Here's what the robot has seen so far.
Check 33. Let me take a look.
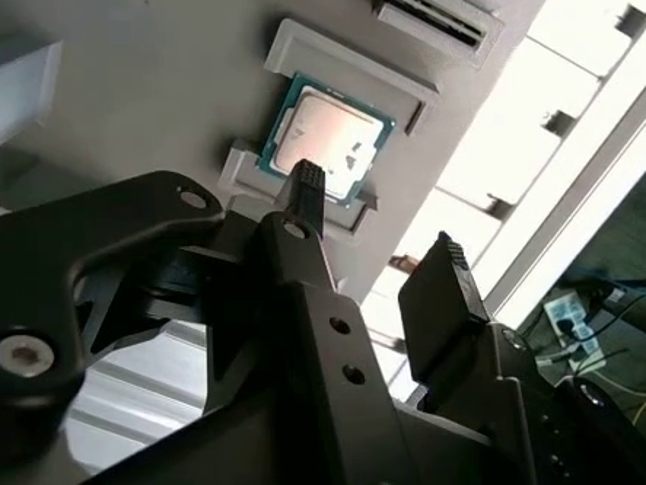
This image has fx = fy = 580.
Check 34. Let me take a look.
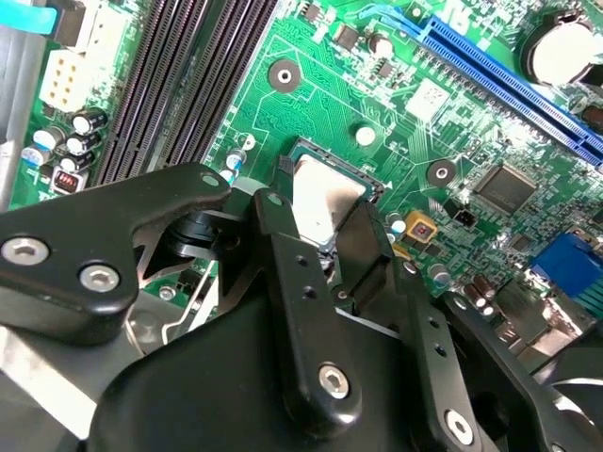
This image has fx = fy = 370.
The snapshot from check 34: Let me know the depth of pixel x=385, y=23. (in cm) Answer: 13cm
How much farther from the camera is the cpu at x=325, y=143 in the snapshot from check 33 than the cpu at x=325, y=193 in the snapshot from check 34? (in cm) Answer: 5cm
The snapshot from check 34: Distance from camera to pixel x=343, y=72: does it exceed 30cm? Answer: no
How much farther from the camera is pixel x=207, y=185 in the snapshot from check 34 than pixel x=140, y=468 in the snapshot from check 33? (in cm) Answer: 4cm
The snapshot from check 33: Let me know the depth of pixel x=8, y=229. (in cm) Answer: 8cm
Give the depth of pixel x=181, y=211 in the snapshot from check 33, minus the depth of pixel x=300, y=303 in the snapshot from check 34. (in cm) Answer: 3cm
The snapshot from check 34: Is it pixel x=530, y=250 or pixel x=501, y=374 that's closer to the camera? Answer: pixel x=501, y=374
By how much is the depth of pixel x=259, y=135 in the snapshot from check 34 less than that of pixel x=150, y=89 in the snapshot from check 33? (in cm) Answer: 6cm
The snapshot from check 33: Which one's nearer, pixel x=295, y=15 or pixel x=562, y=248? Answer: pixel x=295, y=15
